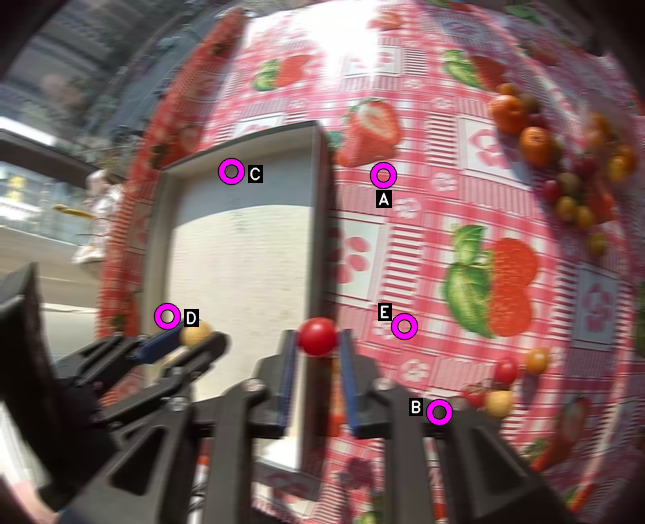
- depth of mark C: 237 mm
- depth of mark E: 170 mm
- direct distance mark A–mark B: 176 mm
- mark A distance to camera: 187 mm
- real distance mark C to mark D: 181 mm
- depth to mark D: 252 mm
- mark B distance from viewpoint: 65 mm
